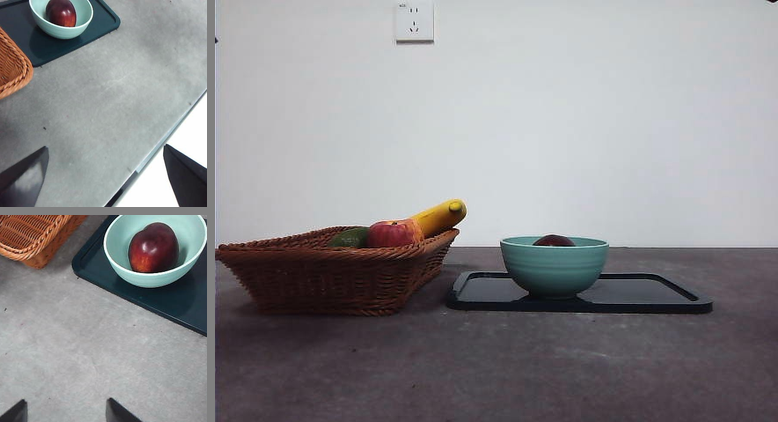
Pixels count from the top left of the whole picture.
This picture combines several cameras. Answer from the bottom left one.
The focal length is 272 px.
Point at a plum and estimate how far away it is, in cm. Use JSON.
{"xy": [153, 247], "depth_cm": 32.9}
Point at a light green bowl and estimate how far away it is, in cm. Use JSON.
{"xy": [187, 228], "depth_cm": 35.0}
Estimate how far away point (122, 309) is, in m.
0.371
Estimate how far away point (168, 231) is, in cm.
33.3
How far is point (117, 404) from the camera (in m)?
0.114
